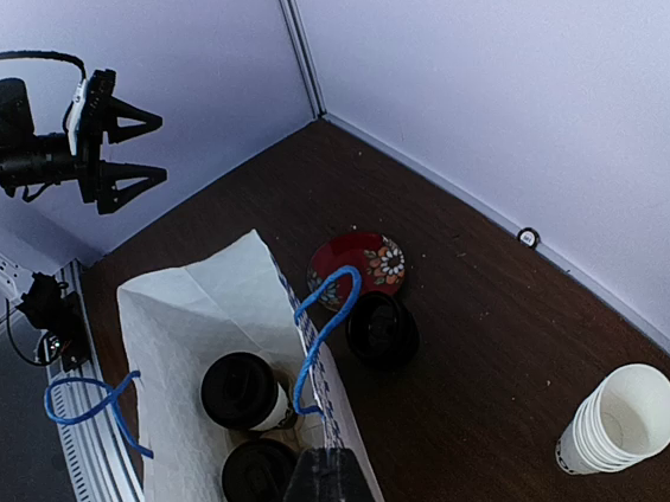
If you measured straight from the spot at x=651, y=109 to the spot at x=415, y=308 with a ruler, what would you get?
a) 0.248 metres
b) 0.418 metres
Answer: b
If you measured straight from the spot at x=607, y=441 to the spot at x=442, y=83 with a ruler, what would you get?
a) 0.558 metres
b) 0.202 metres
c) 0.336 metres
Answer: a
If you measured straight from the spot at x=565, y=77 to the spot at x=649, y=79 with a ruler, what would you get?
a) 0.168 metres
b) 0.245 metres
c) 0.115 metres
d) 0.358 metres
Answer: c
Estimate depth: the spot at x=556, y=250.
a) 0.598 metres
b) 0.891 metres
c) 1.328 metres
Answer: a
